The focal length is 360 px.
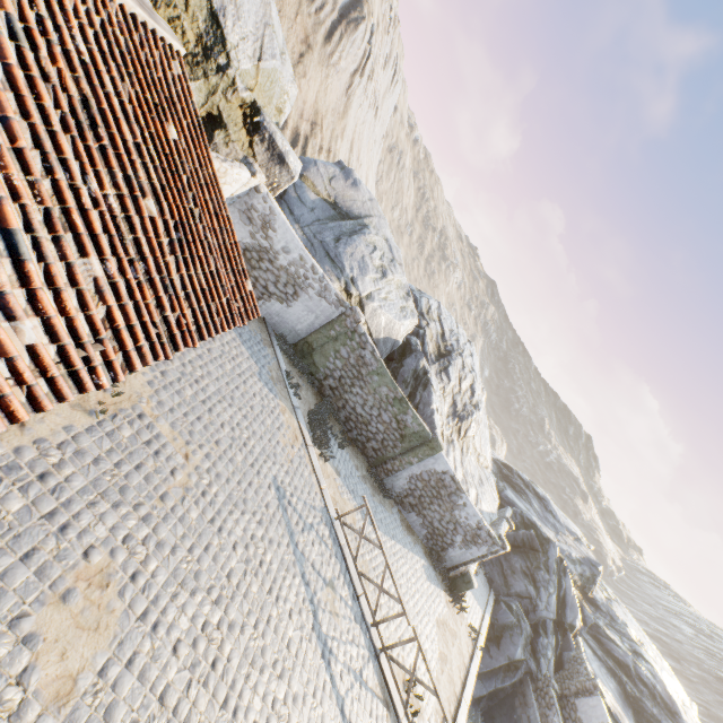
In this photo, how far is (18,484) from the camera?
489cm

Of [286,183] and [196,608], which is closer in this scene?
[196,608]

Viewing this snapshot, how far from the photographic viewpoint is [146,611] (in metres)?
5.44

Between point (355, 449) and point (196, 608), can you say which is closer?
point (196, 608)

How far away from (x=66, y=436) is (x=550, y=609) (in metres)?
26.6

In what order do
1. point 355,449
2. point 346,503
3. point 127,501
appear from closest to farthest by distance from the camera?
point 127,501 < point 346,503 < point 355,449

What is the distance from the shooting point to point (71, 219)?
3188 mm

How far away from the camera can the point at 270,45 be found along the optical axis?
12.0m

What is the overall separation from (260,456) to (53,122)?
7.95 metres

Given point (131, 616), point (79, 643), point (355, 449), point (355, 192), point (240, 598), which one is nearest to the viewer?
point (79, 643)

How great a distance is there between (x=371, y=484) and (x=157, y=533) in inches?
386

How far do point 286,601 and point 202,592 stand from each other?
7.39ft

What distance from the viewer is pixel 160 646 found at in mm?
5371

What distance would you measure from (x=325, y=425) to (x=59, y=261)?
37.9 ft

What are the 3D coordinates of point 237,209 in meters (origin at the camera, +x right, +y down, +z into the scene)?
(-4.15, -5.10, 12.14)

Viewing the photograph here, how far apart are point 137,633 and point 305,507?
529 cm

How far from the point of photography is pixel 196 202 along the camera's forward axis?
5.21 m

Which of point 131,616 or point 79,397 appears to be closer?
point 131,616

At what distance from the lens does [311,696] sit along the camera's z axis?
7.20 m

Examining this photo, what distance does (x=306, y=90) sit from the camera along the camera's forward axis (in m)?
28.9

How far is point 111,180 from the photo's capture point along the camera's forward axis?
3768 millimetres

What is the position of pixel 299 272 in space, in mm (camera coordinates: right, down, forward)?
(-2258, -3252, 13258)

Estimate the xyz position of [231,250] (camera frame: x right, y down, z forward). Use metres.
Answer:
(-2.18, -1.86, 6.05)
